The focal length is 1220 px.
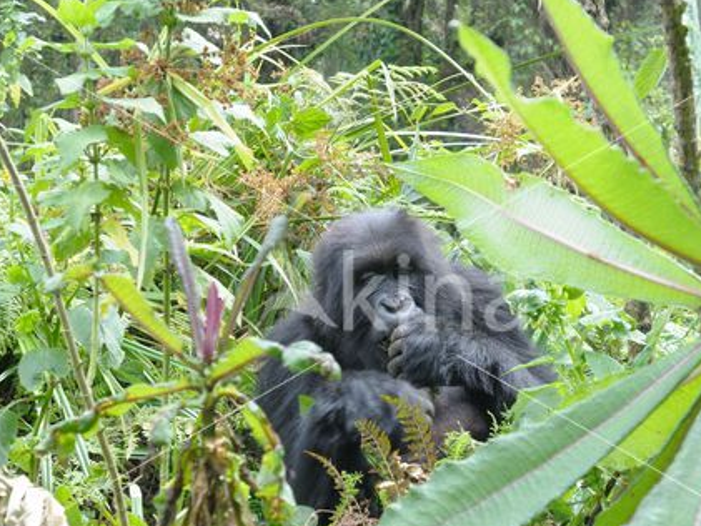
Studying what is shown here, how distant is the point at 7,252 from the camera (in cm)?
330

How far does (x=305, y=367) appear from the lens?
41.3 inches

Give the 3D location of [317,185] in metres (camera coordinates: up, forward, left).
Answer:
(0.26, 4.06, 0.11)

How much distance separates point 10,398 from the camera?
3649mm

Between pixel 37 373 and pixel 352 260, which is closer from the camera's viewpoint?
pixel 37 373

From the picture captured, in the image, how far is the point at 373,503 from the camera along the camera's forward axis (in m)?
3.09

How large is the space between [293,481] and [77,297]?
0.79 m

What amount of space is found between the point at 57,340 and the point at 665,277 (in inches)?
77.0

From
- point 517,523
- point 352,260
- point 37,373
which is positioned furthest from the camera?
point 352,260

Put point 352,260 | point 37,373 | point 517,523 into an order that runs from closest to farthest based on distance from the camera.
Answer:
point 517,523
point 37,373
point 352,260

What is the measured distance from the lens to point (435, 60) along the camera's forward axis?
10775 mm

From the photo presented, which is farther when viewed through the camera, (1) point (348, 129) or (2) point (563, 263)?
(1) point (348, 129)

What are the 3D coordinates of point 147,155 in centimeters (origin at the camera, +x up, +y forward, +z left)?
(22, 255, 42)

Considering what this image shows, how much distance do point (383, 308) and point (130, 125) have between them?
4.56 feet

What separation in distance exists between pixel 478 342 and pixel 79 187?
1555 mm

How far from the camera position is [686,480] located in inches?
43.1

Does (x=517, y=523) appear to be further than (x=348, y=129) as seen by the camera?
No

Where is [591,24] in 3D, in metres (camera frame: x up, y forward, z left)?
(0.22, 1.13, -0.22)

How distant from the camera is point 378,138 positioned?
174 inches

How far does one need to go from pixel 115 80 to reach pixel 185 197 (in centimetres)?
29

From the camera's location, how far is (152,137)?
2.51 metres

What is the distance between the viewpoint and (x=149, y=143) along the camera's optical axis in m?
2.51

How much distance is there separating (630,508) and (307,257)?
2.90 metres
